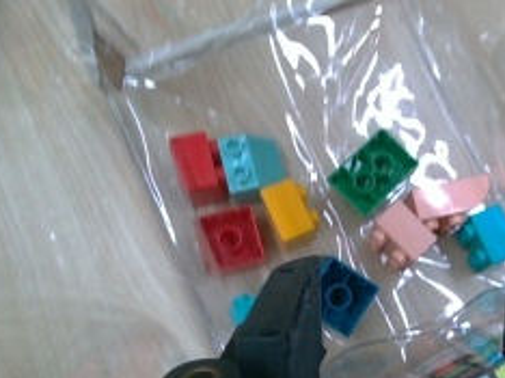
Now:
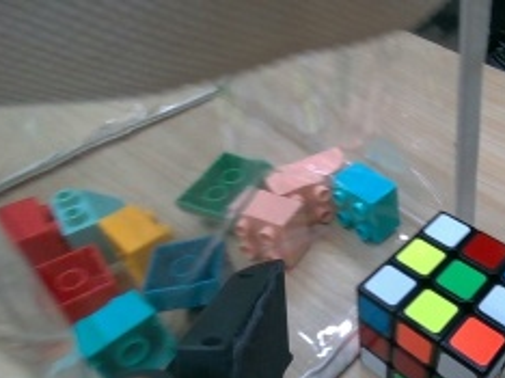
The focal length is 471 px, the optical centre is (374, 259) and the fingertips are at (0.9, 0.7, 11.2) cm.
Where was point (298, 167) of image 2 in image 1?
[446, 190]
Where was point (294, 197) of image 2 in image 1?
[431, 225]
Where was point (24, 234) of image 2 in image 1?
[196, 181]
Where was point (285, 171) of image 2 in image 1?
[433, 191]
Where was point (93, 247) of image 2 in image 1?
[251, 209]
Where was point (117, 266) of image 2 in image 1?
[272, 249]
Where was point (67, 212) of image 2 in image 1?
[235, 169]
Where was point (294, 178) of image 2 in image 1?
[438, 203]
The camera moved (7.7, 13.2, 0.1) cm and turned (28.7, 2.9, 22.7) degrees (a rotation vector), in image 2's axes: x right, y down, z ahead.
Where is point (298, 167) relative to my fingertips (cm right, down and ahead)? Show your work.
In image 1: (446, 190)
Lens distortion: small
Corrected for the turn = (446, 190) rotated by (-28.7, -2.9, -22.7) degrees = (439, 408)
Disparity in y = 408 - 167 = 241 px
Pixels from centre = 408 - 259 = 149 px
Depth = (focal length * move down - pixels from centre * move ahead) / disparity = (471 * 13.2 - 149 * 0.1) / 241 = (6217.2 - 14.9) / 241 = 6202.3 / 241 = 25.7 cm
Right of the camera = (x - centre x) * depth / focal length = (298 - 374) * 25.7 / 471 = -4.1 cm
Down from the camera = (y - centre y) * depth / focal length = (167 - 259) * 25.7 / 471 = -5.0 cm
Offset = (right, down, depth) - fingertips = (-4.1, -5.0, 25.7) - (0.9, 0.7, 11.2) = (-5.0, -5.7, 14.5) cm
Between the fingers? no
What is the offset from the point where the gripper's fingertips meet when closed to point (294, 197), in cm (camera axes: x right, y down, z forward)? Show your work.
In image 1: (431, 225)
Lens distortion: small
Corrected for the turn = (431, 225) rotated by (-28.7, -2.9, -22.7) degrees = (441, 450)
Disparity in y = 450 - 197 = 253 px
Pixels from centre = 450 - 259 = 191 px
Depth = (focal length * move down - pixels from centre * move ahead) / disparity = (471 * 13.2 - 191 * 0.1) / 253 = (6217.2 - 19.1) / 253 = 6198.1 / 253 = 24.5 cm
Right of the camera = (x - centre x) * depth / focal length = (294 - 374) * 24.5 / 471 = -4.2 cm
Down from the camera = (y - centre y) * depth / focal length = (197 - 259) * 24.5 / 471 = -3.2 cm
Offset = (right, down, depth) - fingertips = (-4.2, -3.2, 24.5) - (0.9, 0.7, 11.2) = (-5.1, -3.9, 13.3) cm
Between the fingers? no
